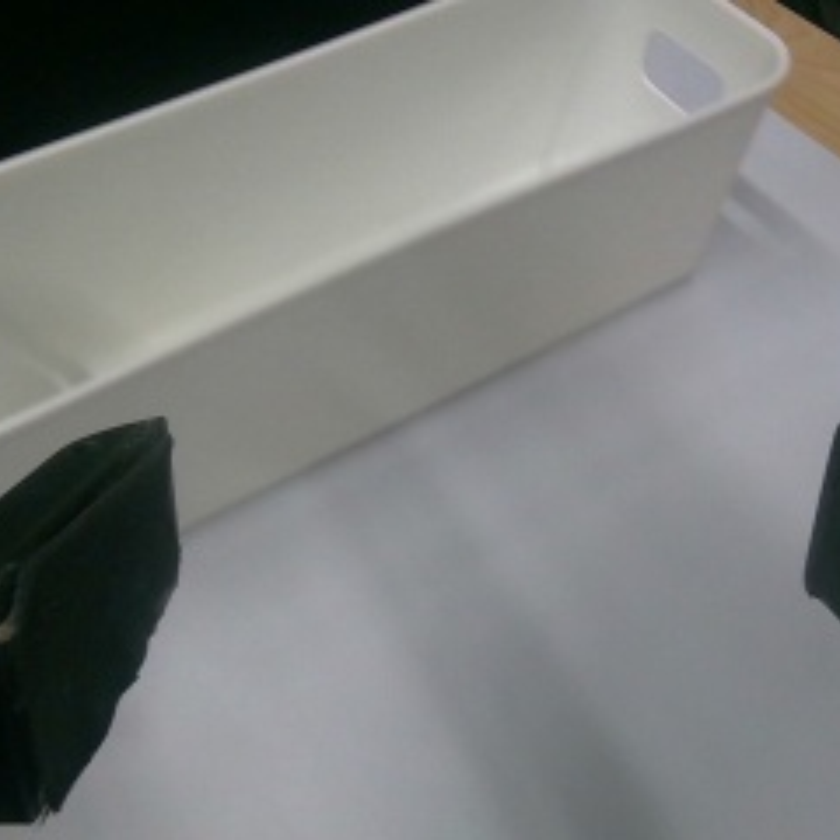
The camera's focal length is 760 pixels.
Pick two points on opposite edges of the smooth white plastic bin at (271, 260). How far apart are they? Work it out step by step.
True size ≈ 12.4 cm
Edge pixels: (269, 67), (400, 418)
Size in pixels = √((400 − 269)² + (418 − 67)²) = 375 px
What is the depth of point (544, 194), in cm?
21.3
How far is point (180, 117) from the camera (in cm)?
24.3
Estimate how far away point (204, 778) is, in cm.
22.2
